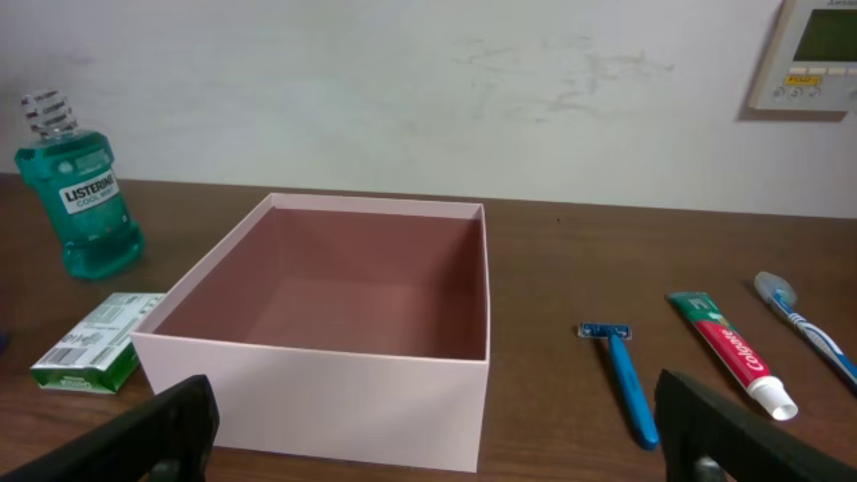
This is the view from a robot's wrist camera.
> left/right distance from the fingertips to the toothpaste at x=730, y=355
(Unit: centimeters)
Right: 23.2 centimeters
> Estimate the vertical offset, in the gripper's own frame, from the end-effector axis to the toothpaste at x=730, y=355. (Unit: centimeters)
Down: 14.6 centimeters
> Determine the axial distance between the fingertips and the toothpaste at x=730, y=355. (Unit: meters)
0.192 meters
